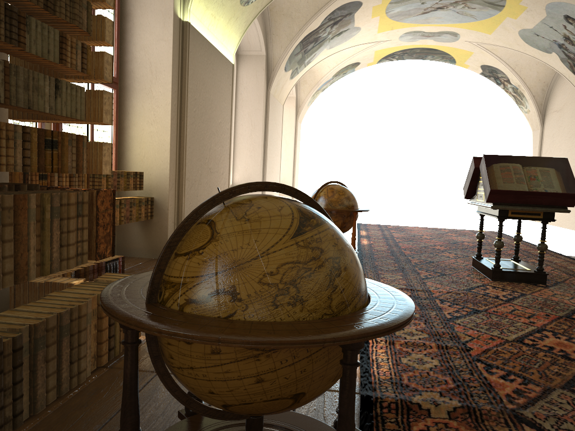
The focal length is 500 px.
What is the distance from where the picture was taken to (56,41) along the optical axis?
3.43 m

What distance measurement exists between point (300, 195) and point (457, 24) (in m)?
19.1

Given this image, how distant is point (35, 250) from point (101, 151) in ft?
3.58

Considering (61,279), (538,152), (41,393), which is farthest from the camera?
(538,152)

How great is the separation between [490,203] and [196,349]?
6.83m

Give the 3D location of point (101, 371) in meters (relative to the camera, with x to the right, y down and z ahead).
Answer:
(-1.35, 1.06, 3.60)

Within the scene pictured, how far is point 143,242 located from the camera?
8348 mm

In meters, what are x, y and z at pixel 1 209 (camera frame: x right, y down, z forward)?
(-1.73, -0.10, 3.02)

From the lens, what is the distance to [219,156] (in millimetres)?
10777

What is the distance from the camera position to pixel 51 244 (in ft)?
11.5

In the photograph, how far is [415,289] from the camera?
6766 millimetres

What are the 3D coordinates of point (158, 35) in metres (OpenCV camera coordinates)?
(-2.07, -3.05, 8.00)

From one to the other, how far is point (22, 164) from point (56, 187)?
4.10ft

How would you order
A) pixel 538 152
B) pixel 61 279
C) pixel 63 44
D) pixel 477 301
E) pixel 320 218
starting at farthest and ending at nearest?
pixel 538 152 → pixel 477 301 → pixel 61 279 → pixel 63 44 → pixel 320 218

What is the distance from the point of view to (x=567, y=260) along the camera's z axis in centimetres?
1032

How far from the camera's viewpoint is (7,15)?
2.93 m

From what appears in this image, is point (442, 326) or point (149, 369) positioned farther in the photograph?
point (442, 326)

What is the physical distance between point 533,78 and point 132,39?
19.0 m

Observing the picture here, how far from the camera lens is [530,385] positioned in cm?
364

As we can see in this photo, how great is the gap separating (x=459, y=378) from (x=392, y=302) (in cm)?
211

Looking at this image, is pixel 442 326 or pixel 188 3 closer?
pixel 442 326

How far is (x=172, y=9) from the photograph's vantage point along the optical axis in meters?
7.94

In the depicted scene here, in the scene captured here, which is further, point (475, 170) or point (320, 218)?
point (475, 170)
